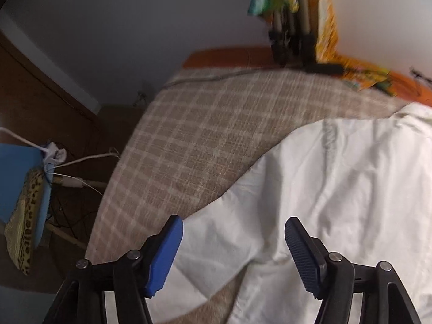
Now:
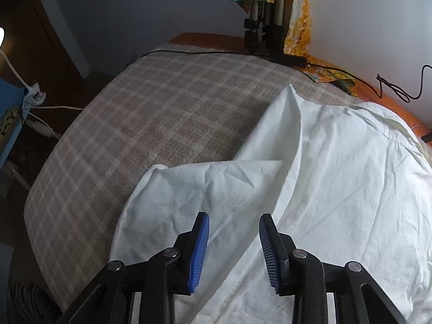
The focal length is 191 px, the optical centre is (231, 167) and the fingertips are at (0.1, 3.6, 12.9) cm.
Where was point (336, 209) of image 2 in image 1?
[401, 228]
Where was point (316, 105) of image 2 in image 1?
[368, 122]
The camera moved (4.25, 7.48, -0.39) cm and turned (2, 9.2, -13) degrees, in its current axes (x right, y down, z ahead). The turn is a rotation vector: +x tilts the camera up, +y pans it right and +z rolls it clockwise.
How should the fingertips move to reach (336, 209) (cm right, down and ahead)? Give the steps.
Same point in image 1: (401, 228)
Lens distortion: too large to triangulate
Estimated depth ≈ 18.0 cm
Right of the camera ≈ 11.4 cm
Down from the camera ≈ 4.5 cm
From the fingertips = (right, down, depth) − fingertips = (11.4, 4.5, 18.0) − (0.1, 3.6, 12.9) = (11.3, 0.9, 5.1) cm
Would the fingertips close on that exact spot? no
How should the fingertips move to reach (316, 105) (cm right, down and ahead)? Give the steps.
Same point in image 1: (368, 122)
Lens distortion: too large to triangulate
Estimated depth ≈ 24.9 cm
Right of the camera ≈ 12.5 cm
Down from the camera ≈ -9.1 cm
From the fingertips = (right, down, depth) − fingertips = (12.5, -9.1, 24.9) − (0.1, 3.6, 12.9) = (12.4, -12.7, 12.0) cm
Would the fingertips close on that exact spot? no
